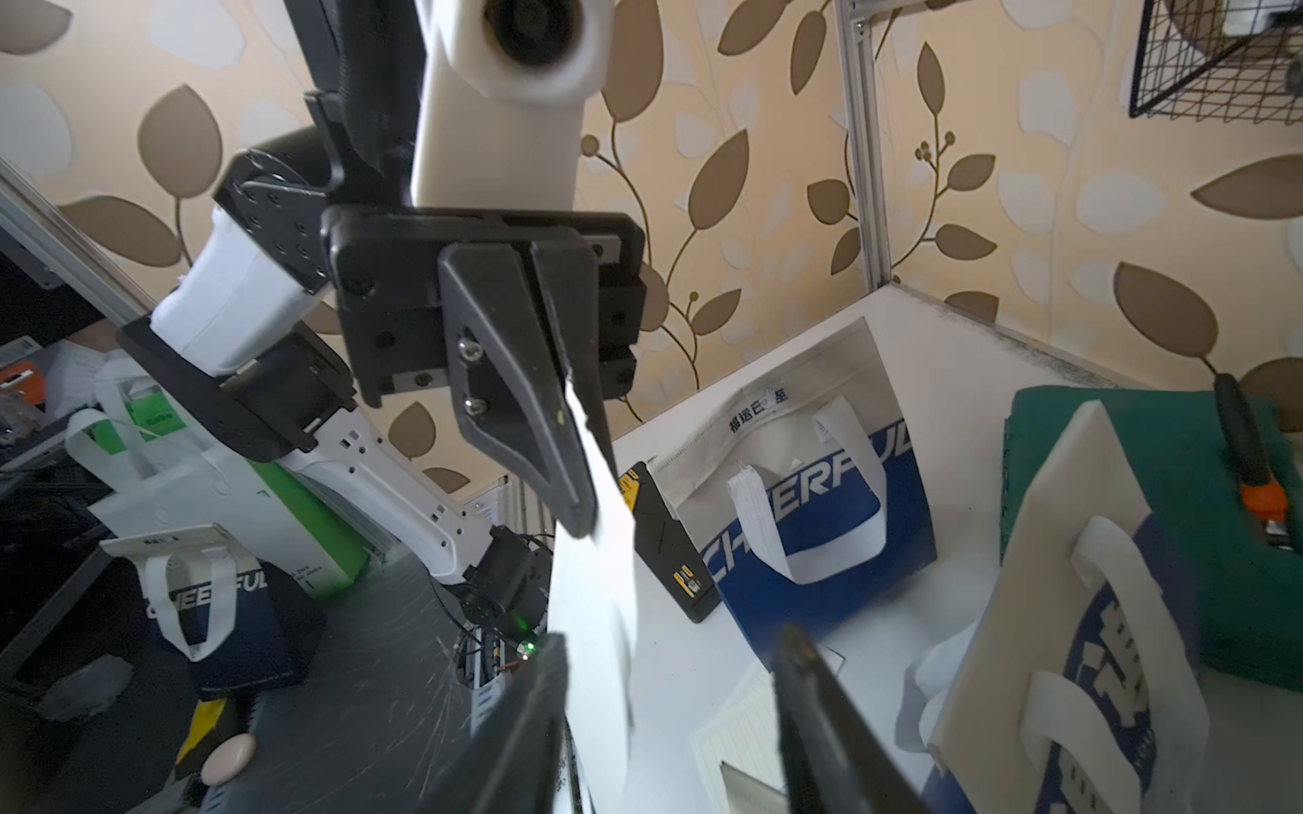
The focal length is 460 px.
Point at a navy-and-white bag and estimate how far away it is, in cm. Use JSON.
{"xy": [794, 484], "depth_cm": 35.6}
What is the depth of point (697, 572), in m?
0.54
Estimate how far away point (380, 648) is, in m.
0.67
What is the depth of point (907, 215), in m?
0.76
